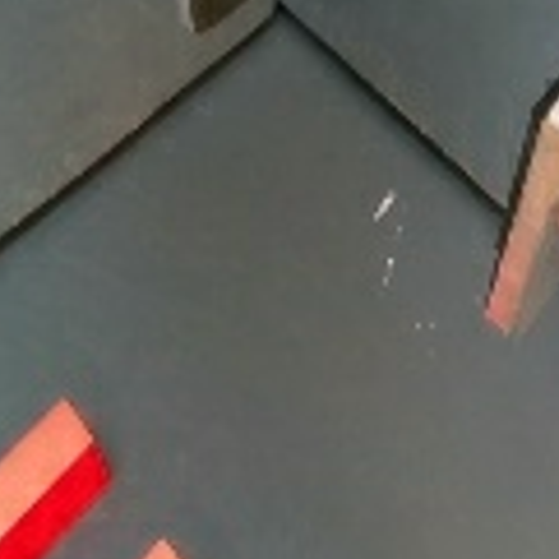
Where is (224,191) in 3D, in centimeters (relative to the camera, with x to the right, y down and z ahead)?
(-2.9, -3.5, 38.1)

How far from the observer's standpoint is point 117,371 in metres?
0.335

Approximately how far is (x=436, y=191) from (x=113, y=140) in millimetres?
172

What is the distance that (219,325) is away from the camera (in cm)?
34.4

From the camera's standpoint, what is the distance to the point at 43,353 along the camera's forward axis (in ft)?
1.116

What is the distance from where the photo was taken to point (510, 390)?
1.065 feet

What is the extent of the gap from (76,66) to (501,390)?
0.242m

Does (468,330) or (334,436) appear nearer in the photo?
(334,436)

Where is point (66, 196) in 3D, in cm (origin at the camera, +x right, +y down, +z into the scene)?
(-11.1, -3.3, 38.2)

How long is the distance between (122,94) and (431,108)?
16.6cm

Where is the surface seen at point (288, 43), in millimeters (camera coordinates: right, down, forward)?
(6, -106, 431)

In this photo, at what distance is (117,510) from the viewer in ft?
1.000

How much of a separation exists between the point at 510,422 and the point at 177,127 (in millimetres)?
211

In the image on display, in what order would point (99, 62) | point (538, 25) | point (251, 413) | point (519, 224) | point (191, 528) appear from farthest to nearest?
point (99, 62) > point (538, 25) > point (251, 413) > point (191, 528) > point (519, 224)

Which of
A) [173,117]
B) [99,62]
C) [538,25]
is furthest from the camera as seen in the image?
[173,117]

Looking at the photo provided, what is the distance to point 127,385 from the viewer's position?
0.331 meters

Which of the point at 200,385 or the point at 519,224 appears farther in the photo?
the point at 200,385

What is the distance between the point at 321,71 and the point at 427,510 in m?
0.205

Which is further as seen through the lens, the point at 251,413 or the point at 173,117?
the point at 173,117

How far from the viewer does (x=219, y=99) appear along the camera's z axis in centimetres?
41.2

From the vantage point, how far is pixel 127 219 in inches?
14.72

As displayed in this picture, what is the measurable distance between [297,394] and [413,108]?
0.145 meters

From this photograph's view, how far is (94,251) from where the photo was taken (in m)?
0.365
